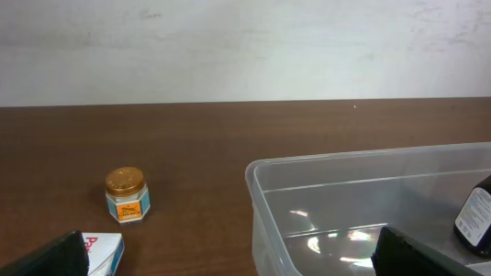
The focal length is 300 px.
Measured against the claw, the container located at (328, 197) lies right.
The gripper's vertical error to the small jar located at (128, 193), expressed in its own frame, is 0.11 m down.
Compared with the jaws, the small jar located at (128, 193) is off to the left.
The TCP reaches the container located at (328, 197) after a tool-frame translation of 0.09 m to the right, 0.11 m down and 0.17 m forward.
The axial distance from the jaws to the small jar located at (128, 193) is 0.18 m.
